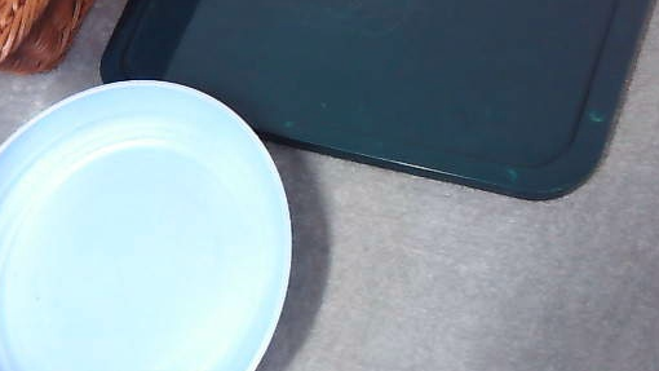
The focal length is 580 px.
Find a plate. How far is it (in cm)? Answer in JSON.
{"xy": [113, 269], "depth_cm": 31.2}
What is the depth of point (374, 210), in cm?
27.5
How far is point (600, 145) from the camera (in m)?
0.245
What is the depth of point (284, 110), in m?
0.302
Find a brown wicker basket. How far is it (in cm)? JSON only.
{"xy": [9, 14], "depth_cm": 30.1}
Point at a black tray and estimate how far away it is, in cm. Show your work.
Position in the image: (474, 71)
Opposite edges: (104, 77), (624, 77)
Apparent size = 624 - 104 = 520 px
Actual size ~ 26.8 cm
Depth = focal length * actual size / apparent size = 580 * 26.8 / 520 = 29.9 cm
